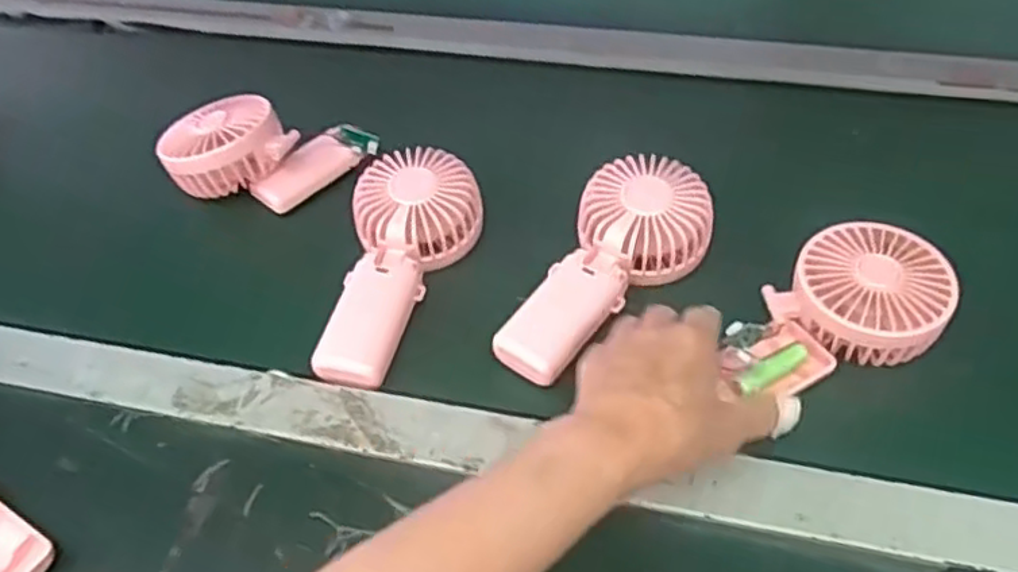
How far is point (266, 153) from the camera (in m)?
0.590
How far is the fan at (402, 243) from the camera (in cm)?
53.4
